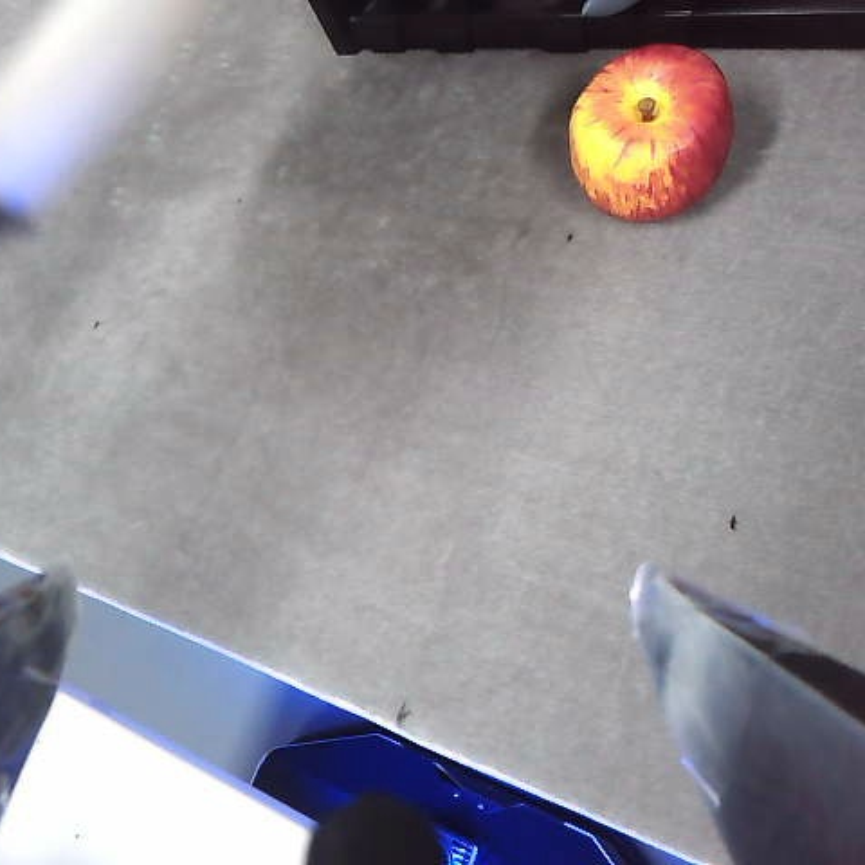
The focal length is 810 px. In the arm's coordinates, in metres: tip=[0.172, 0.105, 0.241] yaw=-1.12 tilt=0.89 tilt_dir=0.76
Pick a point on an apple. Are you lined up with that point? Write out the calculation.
Apple: pixel (651, 130)
Going straight down, the gripper lands at: (560, 739)
Offset right in the image: about 0.072 m
Offset up in the image: about 0.234 m
Image right, in the arm's axes = (cos(yaw), sin(yaw)) = (cos(-1.12), sin(-1.12)) = (0.436, -0.900)
Image up, in the arm's axes = (-sin(yaw), cos(yaw)) = (0.900, 0.436)
Move = offset right * image right + offset up * image up = 0.072 * (0.436, -0.900) + 0.234 * (0.900, 0.436) = (0.242, 0.037) m
New position = tip + move = (0.172, 0.105) + (0.242, 0.037) = (0.414, 0.142) m
Length of the move = sqrt(0.242^2 + 0.037^2) = 0.245 m
Lined up (within 0.02 m)? 0.245 >= 0.02, so no
